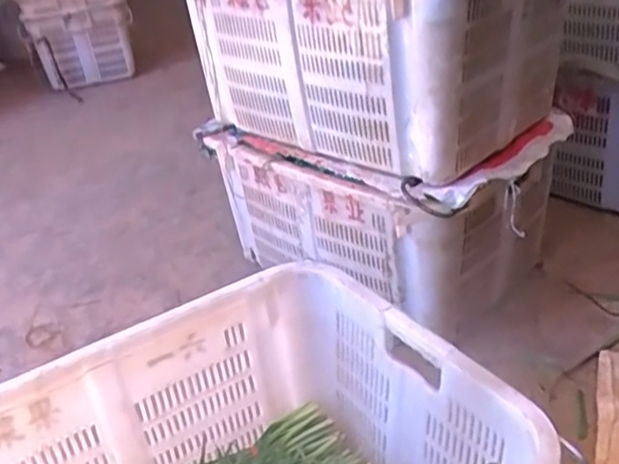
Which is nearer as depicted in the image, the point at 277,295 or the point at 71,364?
the point at 71,364

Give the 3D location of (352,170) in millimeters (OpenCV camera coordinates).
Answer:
(82, -118, 1262)

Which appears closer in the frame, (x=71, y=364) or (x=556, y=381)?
(x=71, y=364)

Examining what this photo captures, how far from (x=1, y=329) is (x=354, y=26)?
1.08 meters

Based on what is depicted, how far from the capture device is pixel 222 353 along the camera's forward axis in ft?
3.20

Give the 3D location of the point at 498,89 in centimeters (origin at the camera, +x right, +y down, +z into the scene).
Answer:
(33.6, -25.3, 115.8)

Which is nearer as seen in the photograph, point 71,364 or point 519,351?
point 71,364

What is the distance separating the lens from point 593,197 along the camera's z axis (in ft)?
5.38

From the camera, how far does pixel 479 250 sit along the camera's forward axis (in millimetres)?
1259

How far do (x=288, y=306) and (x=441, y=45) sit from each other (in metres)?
0.46

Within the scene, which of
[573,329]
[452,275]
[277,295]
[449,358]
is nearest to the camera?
[449,358]

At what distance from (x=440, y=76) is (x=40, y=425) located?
75.8cm

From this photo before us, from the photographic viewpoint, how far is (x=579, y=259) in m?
1.68

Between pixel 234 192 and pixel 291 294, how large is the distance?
2.161 feet

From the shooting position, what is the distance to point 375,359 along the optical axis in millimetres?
931

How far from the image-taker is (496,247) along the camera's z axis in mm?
1297

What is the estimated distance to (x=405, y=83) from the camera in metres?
1.07

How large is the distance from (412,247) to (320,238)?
27.2 centimetres

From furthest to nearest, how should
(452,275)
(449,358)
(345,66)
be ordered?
(452,275)
(345,66)
(449,358)

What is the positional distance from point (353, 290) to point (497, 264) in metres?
0.51

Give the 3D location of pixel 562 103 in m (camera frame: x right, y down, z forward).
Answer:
(0.612, -0.312, 1.582)

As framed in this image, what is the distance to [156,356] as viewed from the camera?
0.90 metres

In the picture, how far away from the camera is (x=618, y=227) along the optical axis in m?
1.66
